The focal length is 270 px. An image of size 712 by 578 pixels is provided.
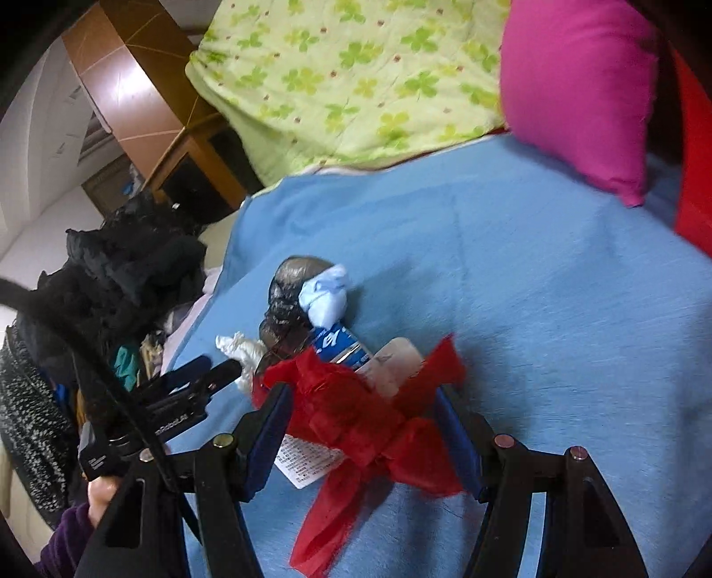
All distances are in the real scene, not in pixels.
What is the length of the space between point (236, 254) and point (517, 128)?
627mm

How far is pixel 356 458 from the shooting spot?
113 millimetres

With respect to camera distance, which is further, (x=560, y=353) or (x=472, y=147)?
(x=472, y=147)

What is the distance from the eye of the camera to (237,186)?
0.830m

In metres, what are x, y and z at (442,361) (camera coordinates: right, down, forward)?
(0.046, 0.027, 0.148)

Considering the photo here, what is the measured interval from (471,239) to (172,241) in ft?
2.407

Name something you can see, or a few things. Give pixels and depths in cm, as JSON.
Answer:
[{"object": "white labelled packet", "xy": [307, 463], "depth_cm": 15.4}, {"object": "red ribbon bow", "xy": [356, 413], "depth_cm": 12.1}]

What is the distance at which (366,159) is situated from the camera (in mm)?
584

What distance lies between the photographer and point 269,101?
0.626m

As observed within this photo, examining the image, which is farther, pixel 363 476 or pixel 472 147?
pixel 472 147

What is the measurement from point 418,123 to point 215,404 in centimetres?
71.2

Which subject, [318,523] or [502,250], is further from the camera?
[502,250]

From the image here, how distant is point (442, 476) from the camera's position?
10.8cm

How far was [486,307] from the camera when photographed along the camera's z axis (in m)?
0.184

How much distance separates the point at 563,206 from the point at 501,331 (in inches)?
6.77

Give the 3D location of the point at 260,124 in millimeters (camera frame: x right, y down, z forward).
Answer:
(-355, -669, 747)

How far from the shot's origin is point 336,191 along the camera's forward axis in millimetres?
518

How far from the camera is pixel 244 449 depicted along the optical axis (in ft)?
0.226
